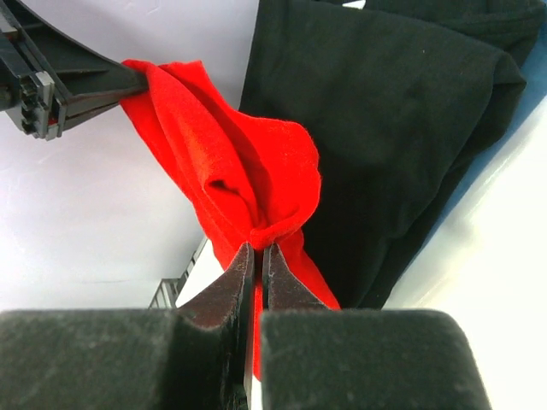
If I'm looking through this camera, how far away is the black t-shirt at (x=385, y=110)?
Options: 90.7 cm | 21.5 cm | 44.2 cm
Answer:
21.5 cm
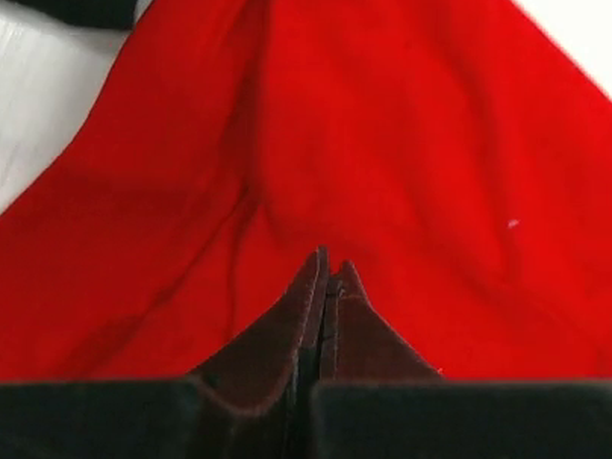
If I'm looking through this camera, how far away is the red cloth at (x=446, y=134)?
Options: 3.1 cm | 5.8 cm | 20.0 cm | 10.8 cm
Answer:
20.0 cm
